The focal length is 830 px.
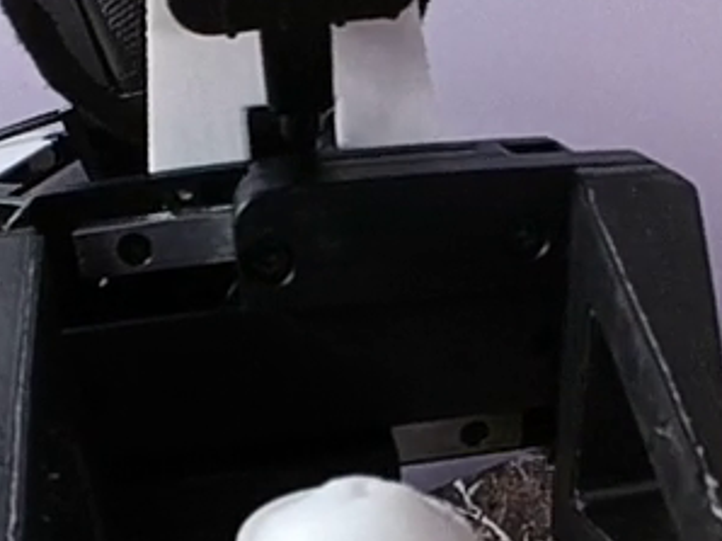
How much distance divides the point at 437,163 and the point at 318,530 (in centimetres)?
7.8

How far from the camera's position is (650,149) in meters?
0.656

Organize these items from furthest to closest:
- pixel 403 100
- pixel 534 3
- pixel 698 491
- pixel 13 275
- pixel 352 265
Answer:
pixel 534 3
pixel 403 100
pixel 352 265
pixel 13 275
pixel 698 491

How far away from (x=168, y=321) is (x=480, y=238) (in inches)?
2.01

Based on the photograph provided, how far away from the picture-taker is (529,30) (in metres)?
0.606

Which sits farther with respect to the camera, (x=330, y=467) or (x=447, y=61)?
(x=447, y=61)

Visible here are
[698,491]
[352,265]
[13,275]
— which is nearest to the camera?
[698,491]

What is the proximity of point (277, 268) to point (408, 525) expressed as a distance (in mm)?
69

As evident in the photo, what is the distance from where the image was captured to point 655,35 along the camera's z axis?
0.623 metres

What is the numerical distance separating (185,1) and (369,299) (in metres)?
0.054

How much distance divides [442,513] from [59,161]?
0.772ft

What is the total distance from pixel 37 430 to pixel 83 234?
0.050 m

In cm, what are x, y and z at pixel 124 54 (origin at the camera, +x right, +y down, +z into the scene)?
(-5.6, -5.3, 19.2)

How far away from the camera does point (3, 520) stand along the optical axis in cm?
7.9

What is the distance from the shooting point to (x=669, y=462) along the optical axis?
0.286 feet

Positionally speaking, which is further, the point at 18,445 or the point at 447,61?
the point at 447,61

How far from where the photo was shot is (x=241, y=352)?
13.4 centimetres

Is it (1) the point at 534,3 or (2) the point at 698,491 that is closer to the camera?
(2) the point at 698,491

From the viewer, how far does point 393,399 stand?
0.463 feet

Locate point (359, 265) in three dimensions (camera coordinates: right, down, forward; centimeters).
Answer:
(0.0, -0.1, 12.8)

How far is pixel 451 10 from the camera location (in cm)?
59.1

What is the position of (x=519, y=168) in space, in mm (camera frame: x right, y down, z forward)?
(24, -16, 125)

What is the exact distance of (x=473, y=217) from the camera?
128 mm
